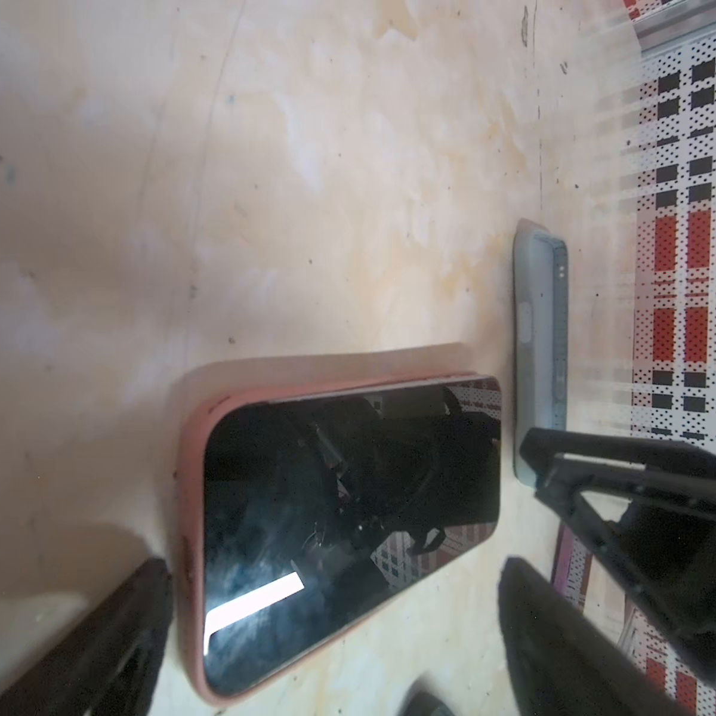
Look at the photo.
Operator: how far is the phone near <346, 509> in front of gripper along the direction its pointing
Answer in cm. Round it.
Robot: Approx. 3 cm.
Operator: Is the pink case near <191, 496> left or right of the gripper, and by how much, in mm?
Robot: 33 mm to the left, roughly.
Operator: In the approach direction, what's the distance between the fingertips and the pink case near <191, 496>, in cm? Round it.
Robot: That'd be 1 cm.
